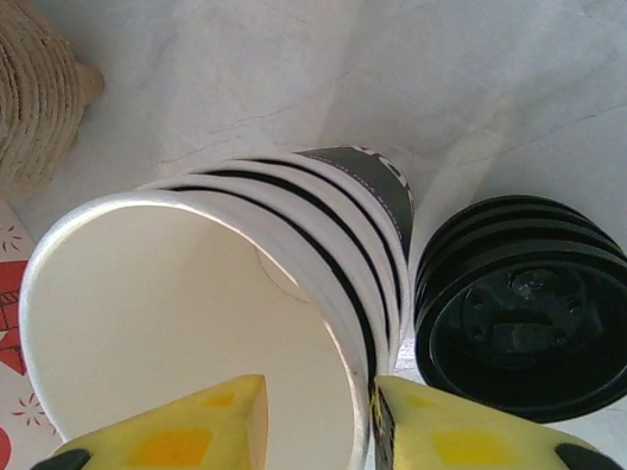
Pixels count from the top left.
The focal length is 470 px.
Need to know if the lids near column 537, row 311 is further from the camera than point column 105, row 382.
a. Yes
b. No
a
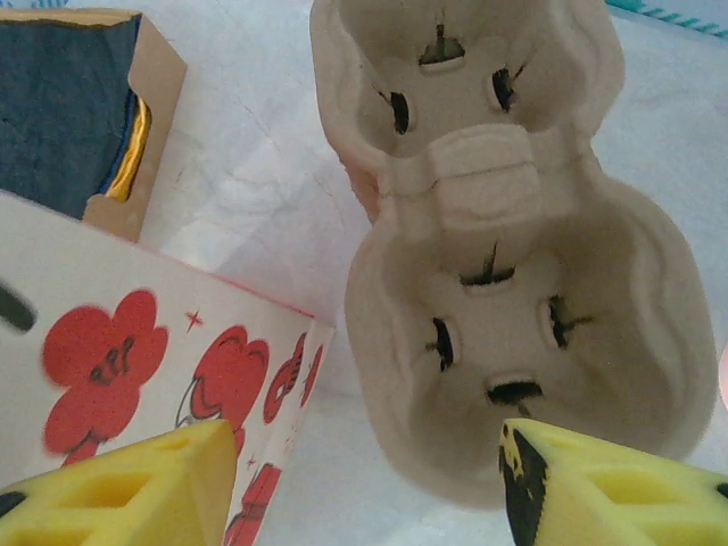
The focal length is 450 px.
Need to know if the tan carton near column 159, row 91 is further from the camera than the pulp cup carrier near column 512, row 307.
a. Yes
b. No
a
